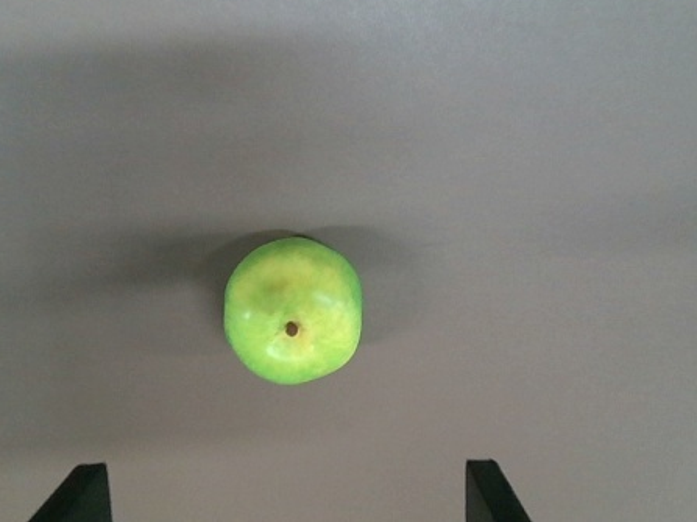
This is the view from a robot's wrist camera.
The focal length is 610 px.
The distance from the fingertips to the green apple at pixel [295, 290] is 164 mm.
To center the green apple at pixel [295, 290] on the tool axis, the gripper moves 5 mm to the left and 21 mm up.
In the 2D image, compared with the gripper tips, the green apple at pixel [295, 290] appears higher.
